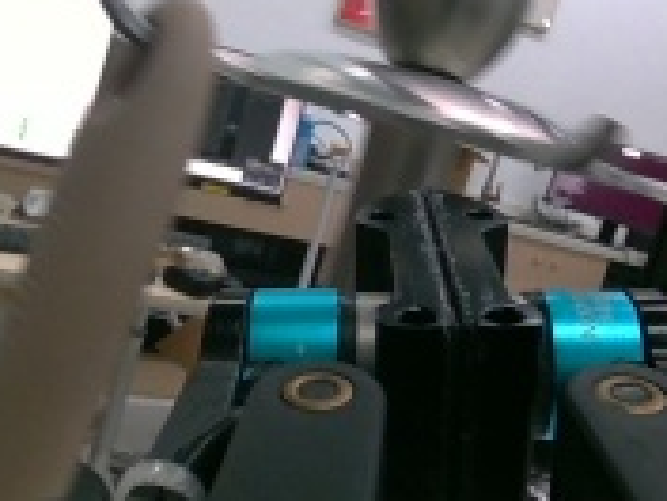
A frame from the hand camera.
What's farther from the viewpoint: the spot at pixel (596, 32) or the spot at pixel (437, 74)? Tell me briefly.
The farther one is the spot at pixel (596, 32).
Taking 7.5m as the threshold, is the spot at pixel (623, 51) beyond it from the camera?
Nope
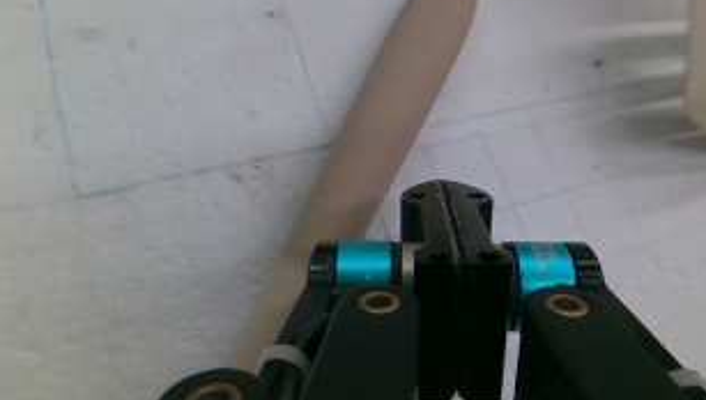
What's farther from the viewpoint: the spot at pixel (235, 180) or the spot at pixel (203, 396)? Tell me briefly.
The farther one is the spot at pixel (235, 180).
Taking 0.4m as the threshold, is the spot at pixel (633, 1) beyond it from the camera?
Nope
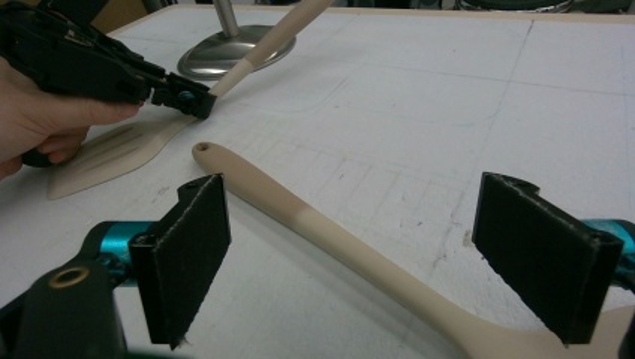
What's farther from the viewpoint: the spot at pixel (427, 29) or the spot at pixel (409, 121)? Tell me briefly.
The farther one is the spot at pixel (427, 29).
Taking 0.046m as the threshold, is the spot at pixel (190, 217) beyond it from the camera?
Yep
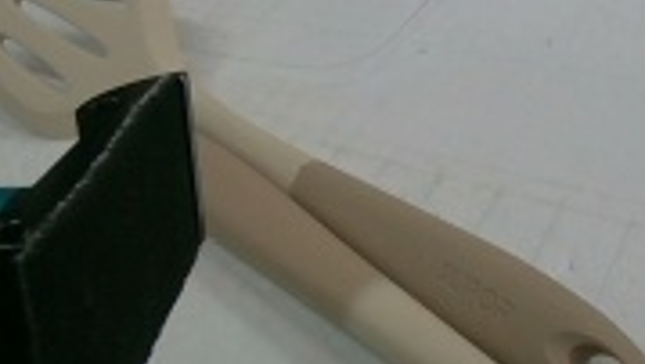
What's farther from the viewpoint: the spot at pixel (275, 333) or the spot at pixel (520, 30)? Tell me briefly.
The farther one is the spot at pixel (520, 30).
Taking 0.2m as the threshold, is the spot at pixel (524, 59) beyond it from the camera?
Yep
